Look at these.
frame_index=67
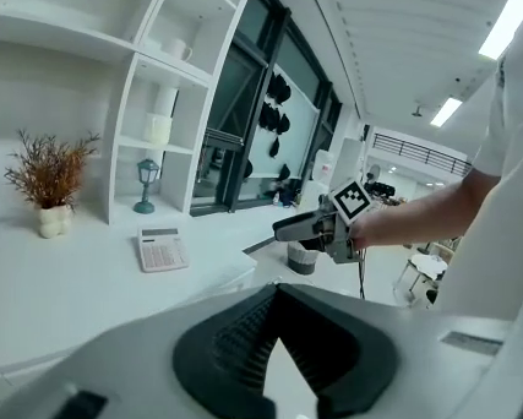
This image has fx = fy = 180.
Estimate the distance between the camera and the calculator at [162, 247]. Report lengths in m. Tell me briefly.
0.44 meters from the camera.
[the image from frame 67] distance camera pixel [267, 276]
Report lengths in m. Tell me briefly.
1.68 meters from the camera.
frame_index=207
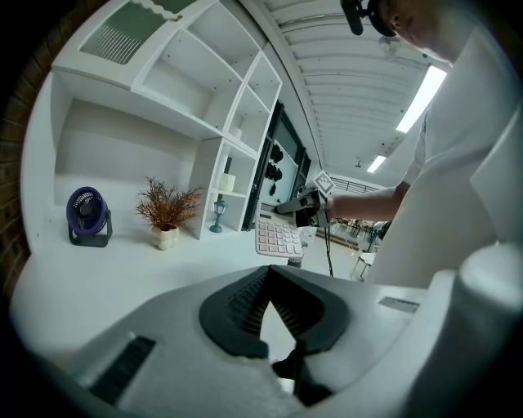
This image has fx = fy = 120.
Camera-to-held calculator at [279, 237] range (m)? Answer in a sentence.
I'd say 0.28 meters.
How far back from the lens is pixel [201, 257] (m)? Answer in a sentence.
It's about 0.43 meters away.
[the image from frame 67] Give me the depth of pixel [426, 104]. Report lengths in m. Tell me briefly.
Depth: 2.45 meters.
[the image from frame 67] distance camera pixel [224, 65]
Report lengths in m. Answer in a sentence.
The depth is 1.28 meters.
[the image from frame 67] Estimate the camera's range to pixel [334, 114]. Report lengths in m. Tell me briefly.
3.47 meters, roughly.
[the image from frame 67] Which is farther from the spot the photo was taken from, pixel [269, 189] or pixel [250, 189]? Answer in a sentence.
Pixel [269, 189] is further away.
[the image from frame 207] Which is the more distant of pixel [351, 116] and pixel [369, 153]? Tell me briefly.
Probably pixel [369, 153].
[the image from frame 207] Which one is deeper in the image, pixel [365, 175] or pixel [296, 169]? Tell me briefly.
Pixel [365, 175], I'd say.
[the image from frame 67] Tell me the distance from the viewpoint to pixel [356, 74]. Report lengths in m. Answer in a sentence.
I'd say 2.49 meters.
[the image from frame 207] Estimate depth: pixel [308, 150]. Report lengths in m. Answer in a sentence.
I'd estimate 3.42 meters.
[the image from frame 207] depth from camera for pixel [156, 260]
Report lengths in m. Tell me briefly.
About 0.32 meters.
